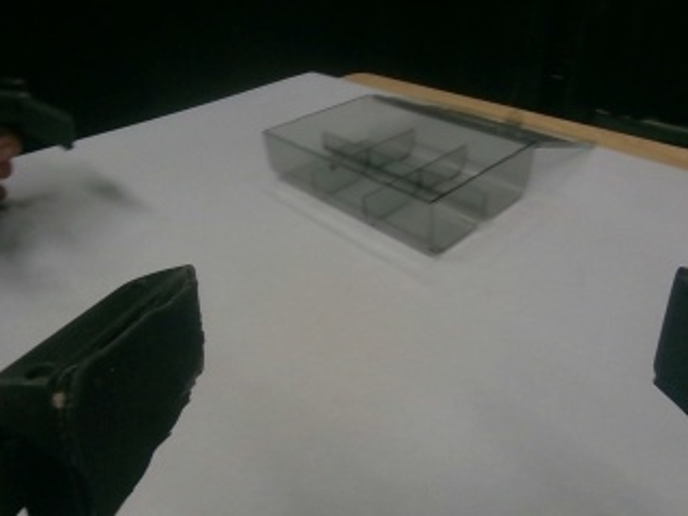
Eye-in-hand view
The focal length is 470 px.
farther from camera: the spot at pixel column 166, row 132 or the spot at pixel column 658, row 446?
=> spot at pixel column 166, row 132
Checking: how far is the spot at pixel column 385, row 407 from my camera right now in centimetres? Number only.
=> 22.1
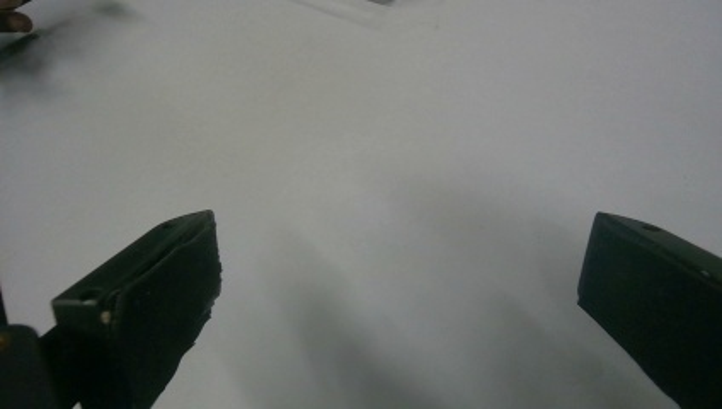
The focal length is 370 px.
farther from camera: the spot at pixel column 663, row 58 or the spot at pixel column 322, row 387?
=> spot at pixel column 663, row 58
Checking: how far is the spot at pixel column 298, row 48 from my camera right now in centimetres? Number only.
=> 23.8
